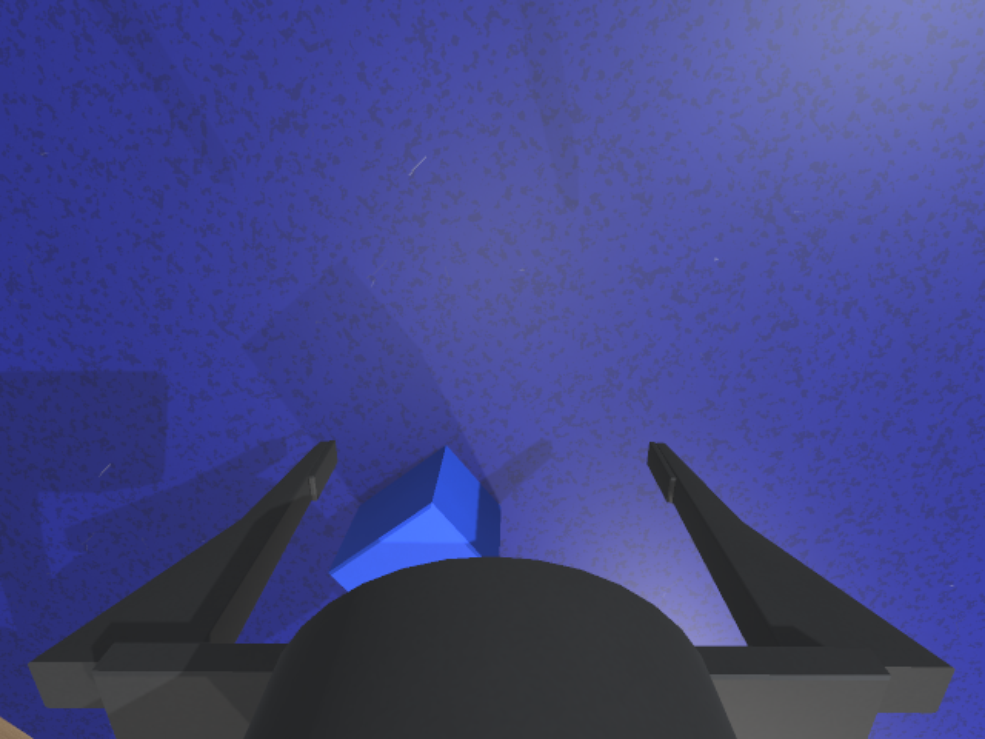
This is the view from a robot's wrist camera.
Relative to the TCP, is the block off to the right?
No.
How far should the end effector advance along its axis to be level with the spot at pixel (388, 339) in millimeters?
44 mm.
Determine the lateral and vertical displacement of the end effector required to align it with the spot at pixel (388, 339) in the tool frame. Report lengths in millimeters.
39 mm to the left; 22 mm up.
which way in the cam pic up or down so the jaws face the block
Down.
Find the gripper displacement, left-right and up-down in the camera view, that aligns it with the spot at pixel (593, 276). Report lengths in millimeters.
35 mm to the right; 46 mm up.
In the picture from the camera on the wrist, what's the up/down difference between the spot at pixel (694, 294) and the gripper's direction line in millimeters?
39 mm up.
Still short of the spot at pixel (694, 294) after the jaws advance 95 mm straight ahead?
No.
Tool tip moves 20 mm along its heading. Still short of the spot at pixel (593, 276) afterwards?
Yes.
